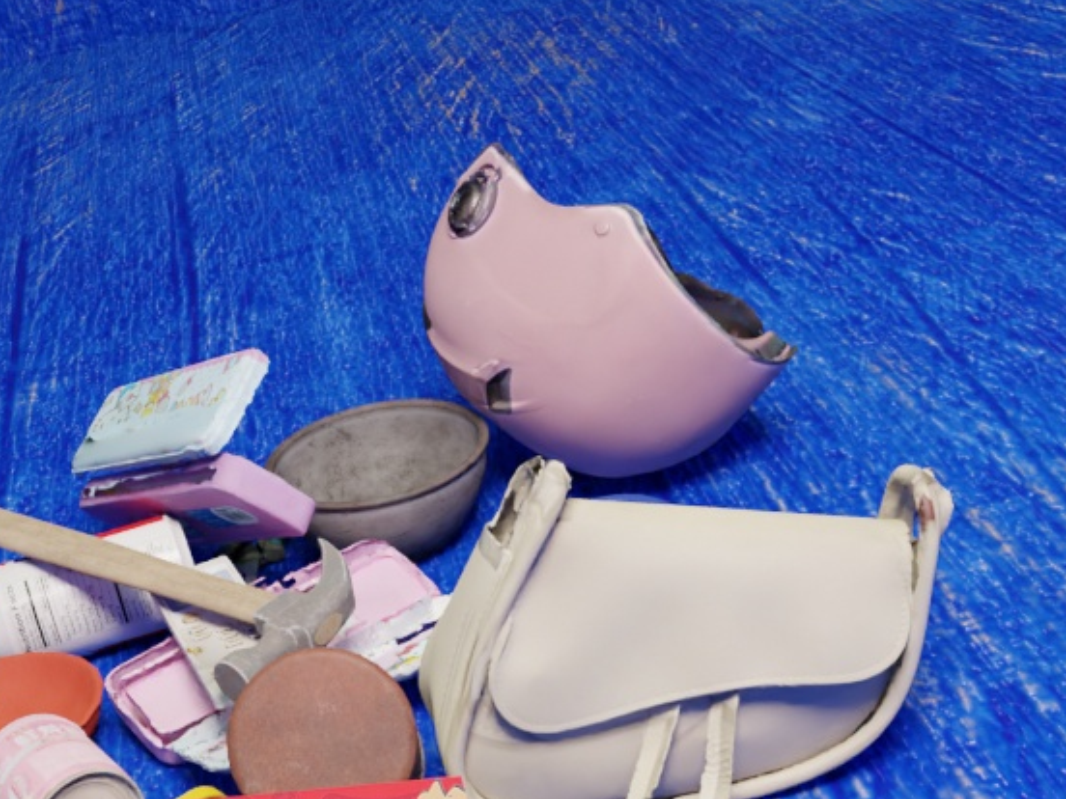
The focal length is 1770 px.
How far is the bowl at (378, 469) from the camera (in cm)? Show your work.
Opposite edges: (265, 464), (486, 464)
Physical span ≈ 14.2 cm
Span in pixels = 486 − 265 = 221 px
Distance = focal length × physical span / span in pixels = 1770 × 14.2 / 221 = 113.7 cm
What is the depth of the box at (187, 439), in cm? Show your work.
Opposite edges: (80, 501), (314, 501)
Physical span ≈ 14.9 cm
Span in pixels = 314 − 80 = 234 px
Distance = focal length × physical span / span in pixels = 1770 × 14.9 / 234 = 112.7 cm
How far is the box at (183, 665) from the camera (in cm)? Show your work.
Opposite edges: (127, 724), (427, 575)
Physical span ≈ 18.9 cm
Span in pixels = √((427 − 127)² + (724 − 575)²) = 335 px
Distance = focal length × physical span / span in pixels = 1770 × 18.9 / 335 = 99.9 cm
